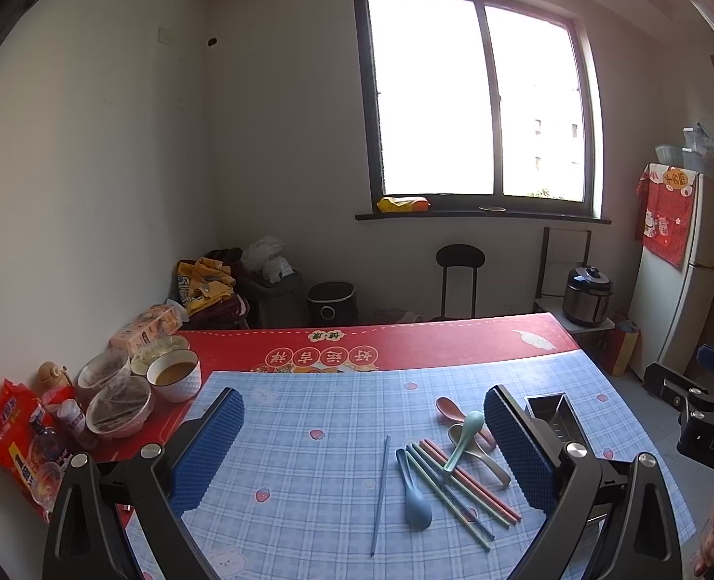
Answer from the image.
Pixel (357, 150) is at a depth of 4.3 ft.
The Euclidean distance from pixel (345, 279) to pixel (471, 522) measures 4.4 ft.
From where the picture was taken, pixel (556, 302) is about 4.7 ft away.
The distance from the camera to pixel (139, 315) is 2.8 ft.
